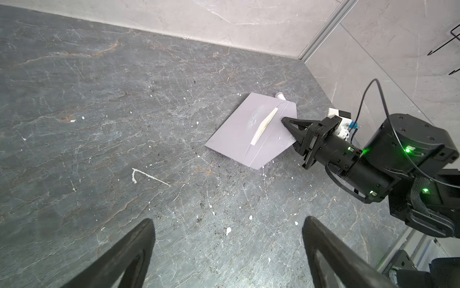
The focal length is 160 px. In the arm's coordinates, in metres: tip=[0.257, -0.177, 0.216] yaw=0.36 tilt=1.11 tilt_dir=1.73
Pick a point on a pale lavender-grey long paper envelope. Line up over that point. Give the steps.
Pale lavender-grey long paper envelope: at (229, 141)
Spot straight below the gripper: (179, 247)
Gap right in the picture ≈ 0.077 m
Gap up in the picture ≈ 0.188 m
Picture right, in the arm's axes = (cos(yaw), sin(yaw)) = (cos(0.36), sin(0.36)) = (0.936, 0.352)
Picture up, in the arm's axes = (-sin(yaw), cos(yaw)) = (-0.352, 0.936)
Move = gap right × picture right + gap up × picture up = 0.077 × (0.936, 0.352) + 0.188 × (-0.352, 0.936) = (0.006, 0.203) m
Goal = tip + move = (0.257, -0.177) + (0.006, 0.203) = (0.263, 0.026) m
Length of the move = √(0.006² + 0.203²) = 0.203 m
Already lined up (within 0.02 m)? 0.203 ≥ 0.02, so no
